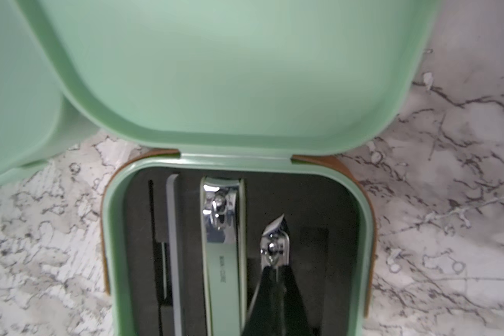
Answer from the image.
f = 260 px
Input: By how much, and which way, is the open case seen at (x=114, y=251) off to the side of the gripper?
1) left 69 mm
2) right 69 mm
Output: 1)
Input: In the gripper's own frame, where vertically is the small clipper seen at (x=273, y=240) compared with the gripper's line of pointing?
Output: Up 4 mm
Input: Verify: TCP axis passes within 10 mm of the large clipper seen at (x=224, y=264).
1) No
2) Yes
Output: 1)
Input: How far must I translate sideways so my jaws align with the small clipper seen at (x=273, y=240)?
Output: Left 3 mm
